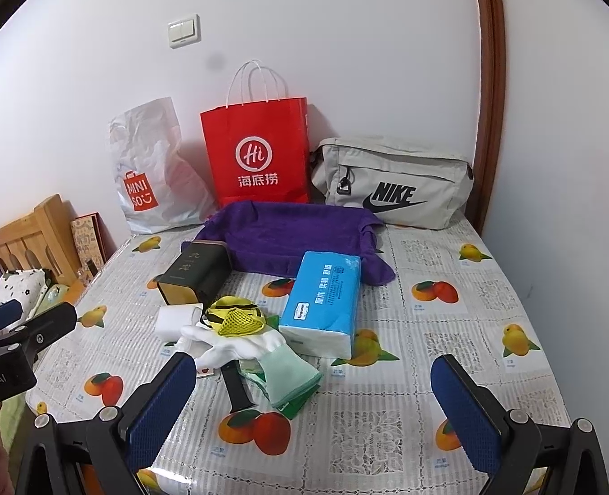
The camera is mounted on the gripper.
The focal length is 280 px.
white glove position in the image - <236, 345>
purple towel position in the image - <294, 234>
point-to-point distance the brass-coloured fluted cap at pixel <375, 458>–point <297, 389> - Not visible
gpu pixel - No gpu in this image
